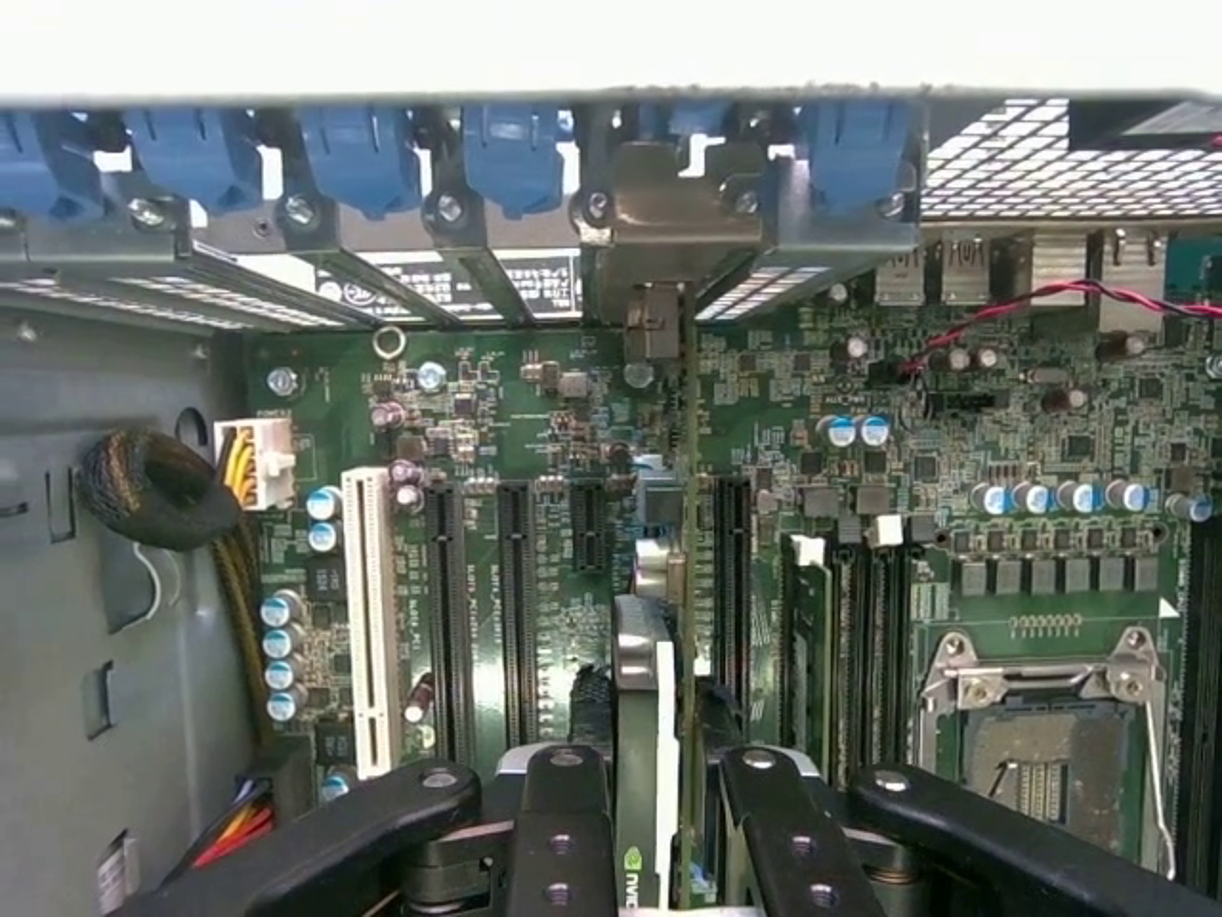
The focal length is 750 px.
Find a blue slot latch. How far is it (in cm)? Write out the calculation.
Position in the image: (363, 153)
Edges: (311, 169), (412, 146)
Size in pixels = √((412 − 311)² + (169 − 146)²) = 104 px
Real size ≈ 1.2 cm
Distance = focal length × real size / size in pixels = 750 × 1.2 / 104 = 8.7 cm
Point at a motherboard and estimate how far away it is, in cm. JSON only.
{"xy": [917, 459], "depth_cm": 21.8}
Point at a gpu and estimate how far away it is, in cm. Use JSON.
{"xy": [644, 736], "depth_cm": 13.7}
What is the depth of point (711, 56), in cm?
6.4
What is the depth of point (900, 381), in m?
0.214
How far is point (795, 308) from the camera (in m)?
0.213
